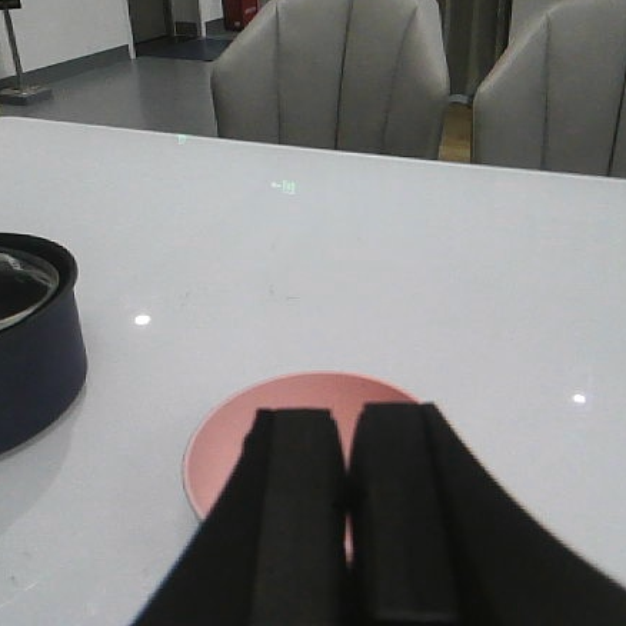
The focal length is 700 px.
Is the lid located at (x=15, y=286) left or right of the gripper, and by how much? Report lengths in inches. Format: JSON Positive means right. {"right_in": -7.8}
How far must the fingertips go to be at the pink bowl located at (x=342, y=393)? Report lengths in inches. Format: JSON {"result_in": 11.5}
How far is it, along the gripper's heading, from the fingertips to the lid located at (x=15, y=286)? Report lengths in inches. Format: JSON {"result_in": 11.8}
